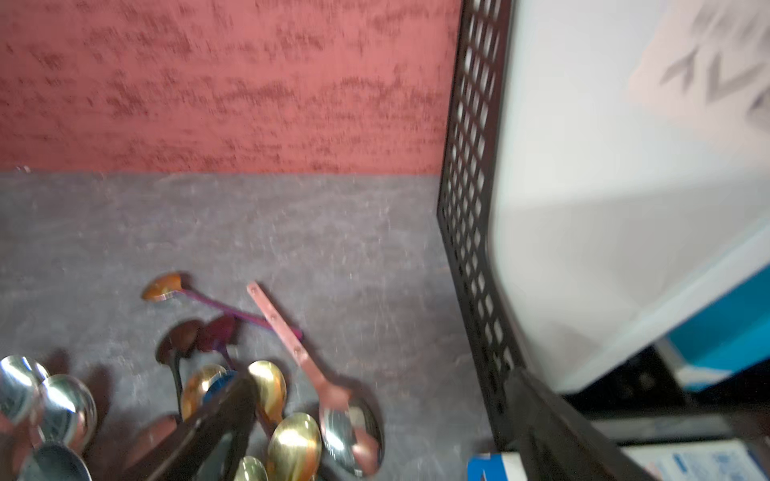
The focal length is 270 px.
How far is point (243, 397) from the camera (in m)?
0.086
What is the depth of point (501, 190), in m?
0.198
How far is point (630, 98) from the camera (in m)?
0.106
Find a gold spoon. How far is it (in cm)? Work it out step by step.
Pixel: (295, 441)
Endpoints: (268, 446), (321, 446)
Size in pixels = 321 − 268 = 53 px
Physical size ≈ 4.0 cm
Depth = focal length × physical size ÷ size in pixels = 270 × 4.0 ÷ 53 = 20.4 cm
